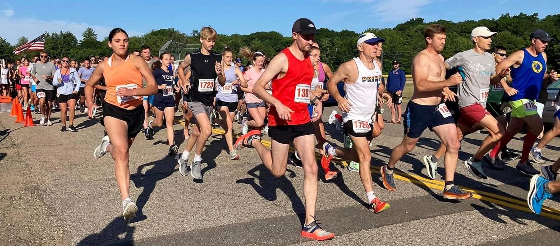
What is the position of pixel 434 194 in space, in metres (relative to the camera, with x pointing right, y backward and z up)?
(1.84, -5.71, -0.85)

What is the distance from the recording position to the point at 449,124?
5.54 m

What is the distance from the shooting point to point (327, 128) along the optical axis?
12492 mm

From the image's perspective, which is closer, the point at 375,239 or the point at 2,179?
the point at 375,239

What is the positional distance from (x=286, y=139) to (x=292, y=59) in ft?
2.50

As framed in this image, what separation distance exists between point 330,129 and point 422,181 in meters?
5.90

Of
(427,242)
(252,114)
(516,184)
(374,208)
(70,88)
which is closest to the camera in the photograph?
(427,242)

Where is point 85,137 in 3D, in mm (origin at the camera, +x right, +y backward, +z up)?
(-4474, -11102, -338)

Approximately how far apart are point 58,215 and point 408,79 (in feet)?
135

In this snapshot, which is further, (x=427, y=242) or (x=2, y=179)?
(x=2, y=179)

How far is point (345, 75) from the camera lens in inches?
210

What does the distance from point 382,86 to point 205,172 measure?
2883 millimetres

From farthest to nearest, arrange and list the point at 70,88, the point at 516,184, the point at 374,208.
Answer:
the point at 70,88 > the point at 516,184 > the point at 374,208

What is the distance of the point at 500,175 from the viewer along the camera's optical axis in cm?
675

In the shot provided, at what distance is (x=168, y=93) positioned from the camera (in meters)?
9.52

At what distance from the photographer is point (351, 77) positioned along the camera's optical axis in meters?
5.32

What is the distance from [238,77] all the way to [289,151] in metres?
1.69

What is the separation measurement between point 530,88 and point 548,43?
2.29 ft

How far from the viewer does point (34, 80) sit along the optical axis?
1357 centimetres

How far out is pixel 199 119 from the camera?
6.93 meters

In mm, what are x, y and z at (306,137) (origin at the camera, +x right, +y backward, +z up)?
(249, -4555, -134)

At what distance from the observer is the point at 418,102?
570 centimetres

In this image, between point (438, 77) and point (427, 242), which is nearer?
point (427, 242)
